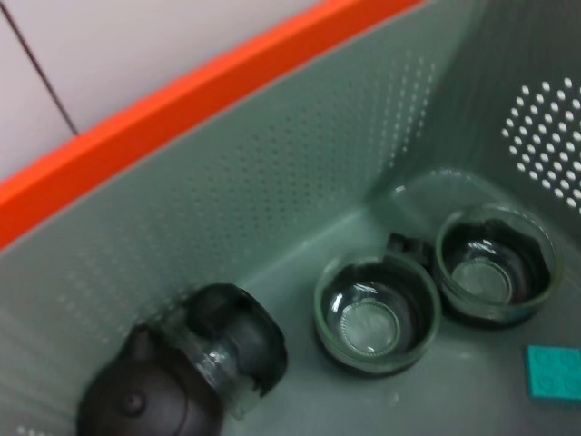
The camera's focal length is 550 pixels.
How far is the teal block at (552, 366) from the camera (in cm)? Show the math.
Actual span: about 3.2 cm
Endpoints: (552, 346), (552, 400)
Span in pixels = 400 - 346 = 54 px
Distance = focal length * actual span / span in pixels = 550 * 3.2 / 54 = 32.6 cm
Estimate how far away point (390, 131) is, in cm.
35.9
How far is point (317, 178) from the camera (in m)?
0.350
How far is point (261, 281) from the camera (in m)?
0.389
